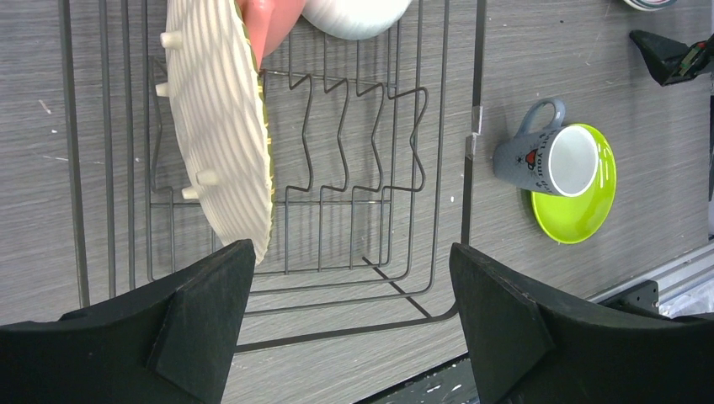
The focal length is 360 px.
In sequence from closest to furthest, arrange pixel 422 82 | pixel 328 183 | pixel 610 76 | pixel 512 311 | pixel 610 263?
pixel 512 311 < pixel 328 183 < pixel 422 82 < pixel 610 76 < pixel 610 263

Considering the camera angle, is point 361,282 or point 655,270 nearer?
point 361,282

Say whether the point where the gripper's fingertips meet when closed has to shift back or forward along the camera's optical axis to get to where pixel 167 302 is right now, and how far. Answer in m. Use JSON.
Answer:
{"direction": "back", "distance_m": 0.066}

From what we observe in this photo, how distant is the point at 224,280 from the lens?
116 mm

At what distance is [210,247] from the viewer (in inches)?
12.41

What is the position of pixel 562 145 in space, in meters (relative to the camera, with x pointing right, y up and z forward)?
(0.198, 0.056, 0.348)

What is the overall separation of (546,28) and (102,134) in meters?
0.48

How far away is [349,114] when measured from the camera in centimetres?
35.0

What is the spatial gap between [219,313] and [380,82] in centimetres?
29.7

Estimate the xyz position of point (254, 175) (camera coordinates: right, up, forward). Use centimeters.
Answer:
(-4.4, 1.2, 15.7)

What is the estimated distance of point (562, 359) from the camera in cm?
6.9

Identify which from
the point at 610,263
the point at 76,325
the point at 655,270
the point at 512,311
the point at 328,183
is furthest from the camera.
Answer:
the point at 655,270

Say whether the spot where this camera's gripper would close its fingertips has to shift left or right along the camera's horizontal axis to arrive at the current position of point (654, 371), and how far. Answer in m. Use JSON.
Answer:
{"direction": "right", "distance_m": 0.046}

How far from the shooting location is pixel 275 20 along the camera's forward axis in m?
0.21

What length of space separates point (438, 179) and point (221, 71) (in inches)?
11.20

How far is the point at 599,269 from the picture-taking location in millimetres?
519

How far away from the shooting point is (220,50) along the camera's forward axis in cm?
15.2

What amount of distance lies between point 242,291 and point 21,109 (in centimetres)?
25.0

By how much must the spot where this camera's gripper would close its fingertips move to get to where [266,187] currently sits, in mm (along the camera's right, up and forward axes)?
(-36, 25, 7)

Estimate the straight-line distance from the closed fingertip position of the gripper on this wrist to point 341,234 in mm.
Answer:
211

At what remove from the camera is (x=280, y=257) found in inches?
13.35

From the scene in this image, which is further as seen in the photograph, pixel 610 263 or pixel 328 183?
pixel 610 263

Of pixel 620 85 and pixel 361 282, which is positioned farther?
pixel 620 85

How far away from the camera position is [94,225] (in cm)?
28.1

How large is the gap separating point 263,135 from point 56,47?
228 millimetres

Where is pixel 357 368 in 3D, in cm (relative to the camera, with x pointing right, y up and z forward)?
(0.0, -17.5, 38.4)

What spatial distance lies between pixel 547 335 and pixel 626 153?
0.57 metres
